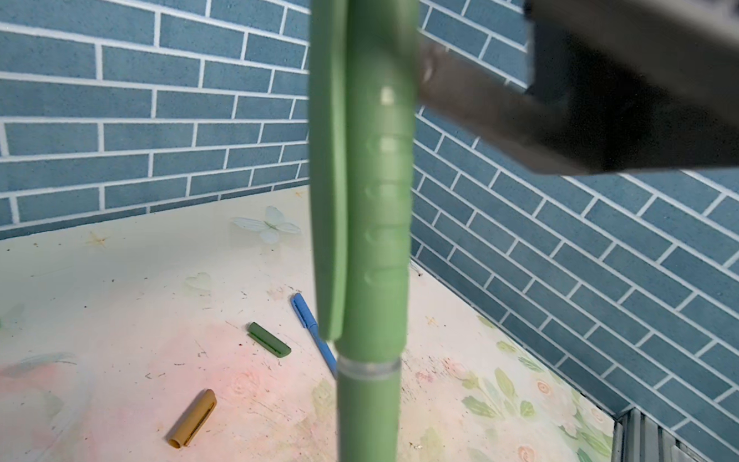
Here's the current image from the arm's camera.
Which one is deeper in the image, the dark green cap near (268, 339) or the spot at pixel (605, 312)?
the spot at pixel (605, 312)
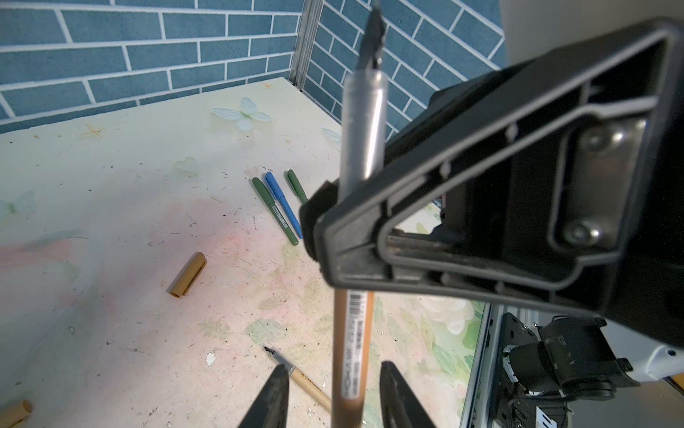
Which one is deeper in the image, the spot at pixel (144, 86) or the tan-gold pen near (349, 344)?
the spot at pixel (144, 86)
